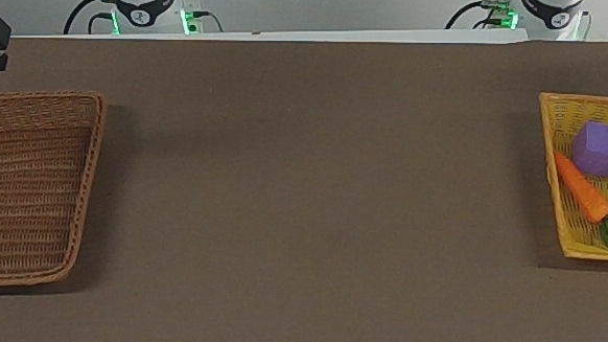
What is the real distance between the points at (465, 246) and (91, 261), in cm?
56.7
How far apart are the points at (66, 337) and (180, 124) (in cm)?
39.6
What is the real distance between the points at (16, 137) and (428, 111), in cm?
70.6
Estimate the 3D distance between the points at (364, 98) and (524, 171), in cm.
31.1
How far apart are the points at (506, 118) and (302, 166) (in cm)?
37.5
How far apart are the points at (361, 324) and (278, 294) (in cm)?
13.0
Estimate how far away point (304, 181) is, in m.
1.058
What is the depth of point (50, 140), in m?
1.073
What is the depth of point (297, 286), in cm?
94.8
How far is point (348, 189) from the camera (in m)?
1.046
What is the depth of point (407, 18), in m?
2.023
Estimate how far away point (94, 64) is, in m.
1.204
